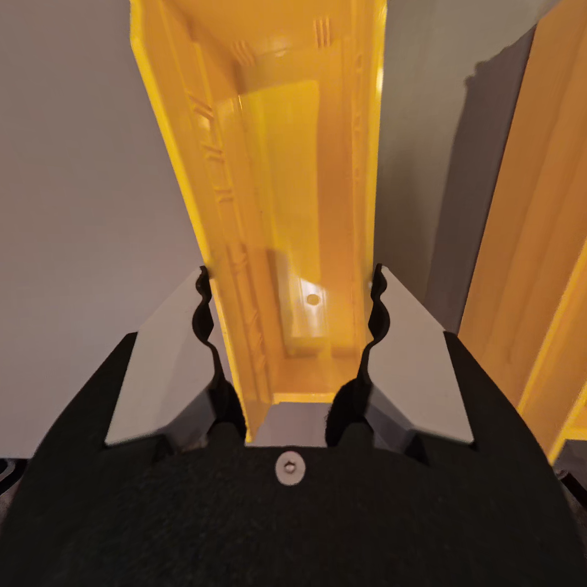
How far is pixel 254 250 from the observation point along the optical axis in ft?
0.663

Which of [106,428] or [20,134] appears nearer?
[106,428]

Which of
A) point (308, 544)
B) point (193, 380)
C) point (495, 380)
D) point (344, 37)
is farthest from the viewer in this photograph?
point (495, 380)

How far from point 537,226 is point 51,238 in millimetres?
410

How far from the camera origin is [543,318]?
0.467 feet

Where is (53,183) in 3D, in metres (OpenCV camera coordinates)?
(-0.225, -0.104, 0.237)

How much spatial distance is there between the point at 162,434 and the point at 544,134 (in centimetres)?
23.9

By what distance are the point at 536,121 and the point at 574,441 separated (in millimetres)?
351

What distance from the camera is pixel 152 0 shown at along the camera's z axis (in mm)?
111

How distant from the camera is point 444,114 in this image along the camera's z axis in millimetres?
186

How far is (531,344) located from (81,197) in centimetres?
37.5

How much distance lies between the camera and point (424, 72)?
17.7cm

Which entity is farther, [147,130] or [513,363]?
[147,130]

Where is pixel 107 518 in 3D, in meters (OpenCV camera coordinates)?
(-0.032, 0.039, 0.044)

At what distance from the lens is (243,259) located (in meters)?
0.185

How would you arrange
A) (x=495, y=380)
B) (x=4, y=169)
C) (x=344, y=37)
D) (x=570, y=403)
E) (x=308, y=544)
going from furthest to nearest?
(x=4, y=169) → (x=495, y=380) → (x=344, y=37) → (x=570, y=403) → (x=308, y=544)

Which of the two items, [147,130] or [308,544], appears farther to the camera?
[147,130]

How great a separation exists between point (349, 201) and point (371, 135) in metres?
0.092

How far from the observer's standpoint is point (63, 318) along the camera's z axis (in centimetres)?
29.9

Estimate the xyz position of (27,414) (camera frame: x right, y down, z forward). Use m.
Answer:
(-0.396, 0.179, 0.378)

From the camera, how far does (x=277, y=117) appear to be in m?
0.189

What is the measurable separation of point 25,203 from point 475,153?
407 millimetres

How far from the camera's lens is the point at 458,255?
0.735ft
